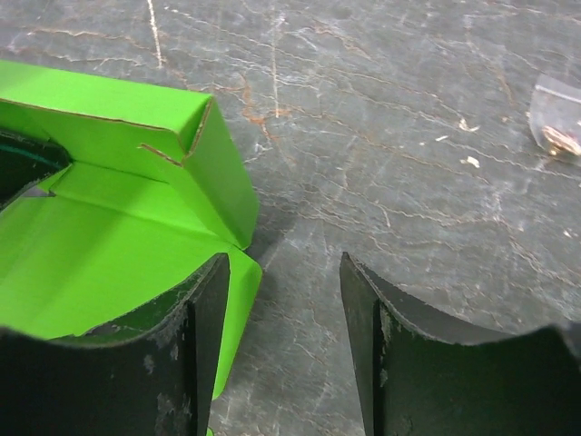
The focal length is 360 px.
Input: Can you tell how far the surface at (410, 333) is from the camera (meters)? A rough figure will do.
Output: 0.07 m.
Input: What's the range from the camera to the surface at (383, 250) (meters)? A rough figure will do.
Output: 0.20 m.
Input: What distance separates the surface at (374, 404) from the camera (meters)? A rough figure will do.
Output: 0.10 m.
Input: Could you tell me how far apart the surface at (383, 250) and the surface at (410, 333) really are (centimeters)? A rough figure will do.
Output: 13 cm.
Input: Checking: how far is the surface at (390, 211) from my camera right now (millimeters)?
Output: 204 mm.
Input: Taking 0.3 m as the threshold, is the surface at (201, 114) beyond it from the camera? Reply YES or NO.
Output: NO.
